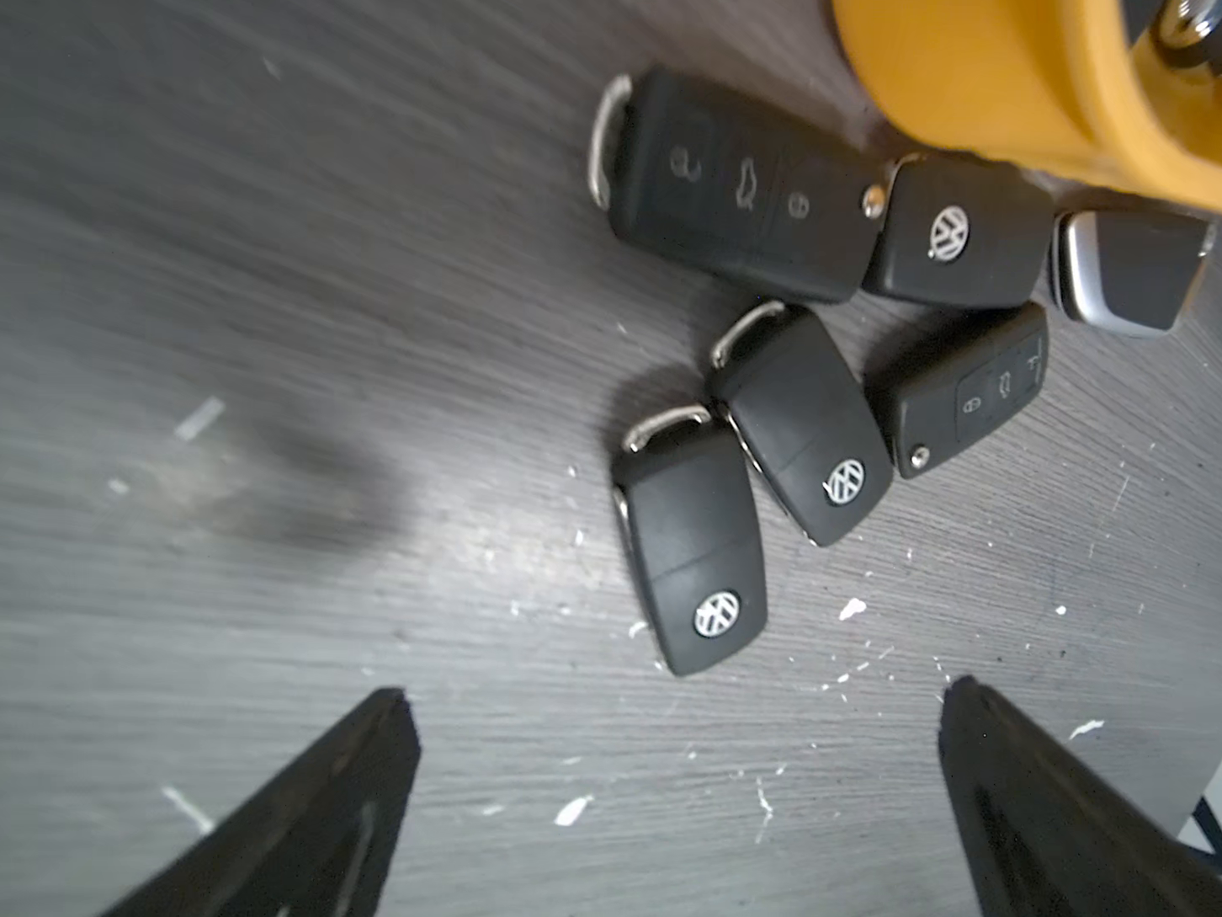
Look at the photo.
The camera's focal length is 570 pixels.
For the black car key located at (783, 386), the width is 3.3 cm.
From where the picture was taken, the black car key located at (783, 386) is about 13.6 cm away.
